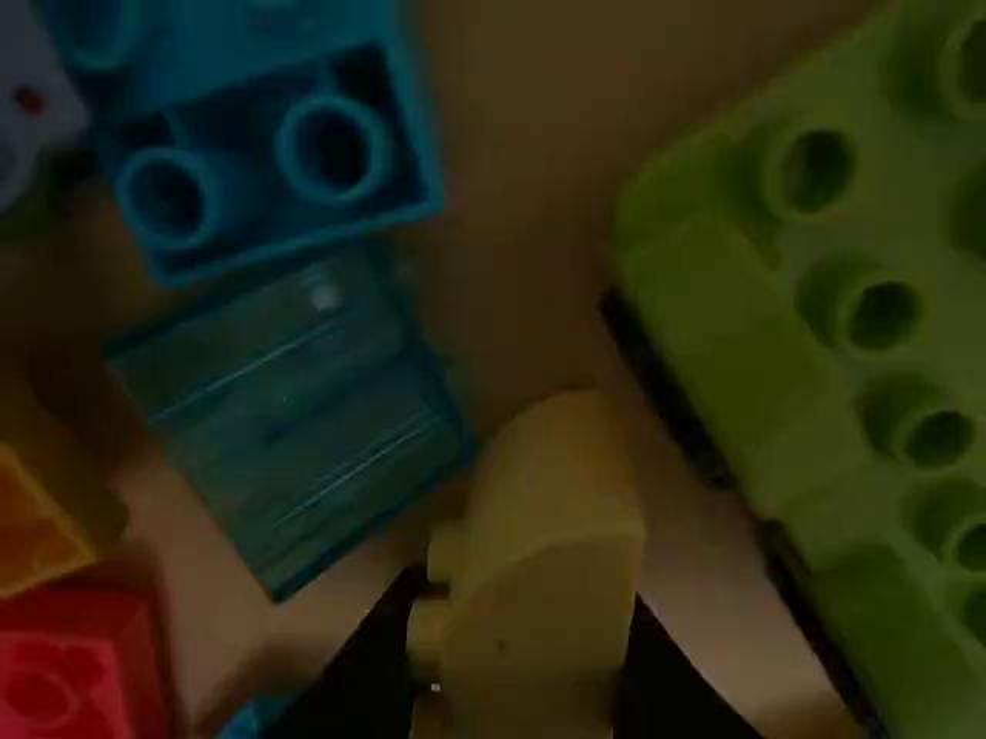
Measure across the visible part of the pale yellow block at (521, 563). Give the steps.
Physical size ~ 2.5 cm
Edges: (432, 548), (636, 584)
Size in the image = sqrt((636 - 432)**2 + (584 - 548)**2) = 207 px
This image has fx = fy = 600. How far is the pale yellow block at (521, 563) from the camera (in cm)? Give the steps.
Depth = focal length * physical size / size in the image = 600 * 2.5 / 207 = 7.2 cm
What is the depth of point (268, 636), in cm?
10.3
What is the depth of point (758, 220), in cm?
5.8
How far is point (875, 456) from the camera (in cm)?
6.4
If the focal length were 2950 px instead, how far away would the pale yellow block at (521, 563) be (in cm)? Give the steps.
Depth = focal length * physical size / size in the image = 2950 * 2.5 / 207 = 35.6 cm
